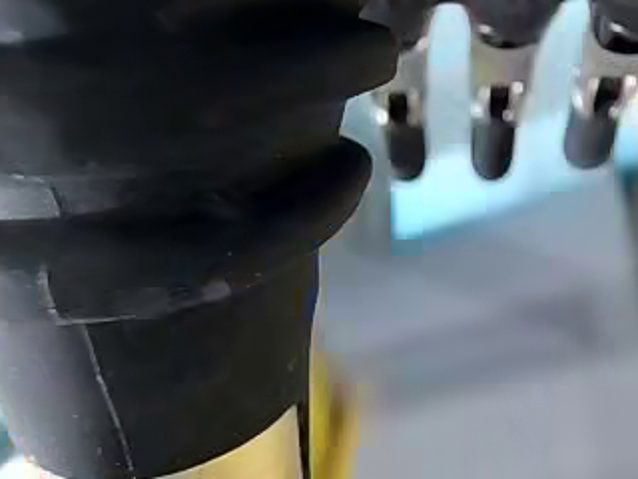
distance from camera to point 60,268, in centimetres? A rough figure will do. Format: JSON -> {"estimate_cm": 6}
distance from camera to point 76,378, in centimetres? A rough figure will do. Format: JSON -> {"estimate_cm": 8}
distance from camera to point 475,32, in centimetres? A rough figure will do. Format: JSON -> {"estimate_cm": 14}
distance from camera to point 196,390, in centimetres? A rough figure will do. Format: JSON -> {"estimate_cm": 8}
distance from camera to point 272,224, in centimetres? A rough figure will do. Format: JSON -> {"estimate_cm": 7}
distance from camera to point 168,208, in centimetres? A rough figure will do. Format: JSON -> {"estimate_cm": 6}
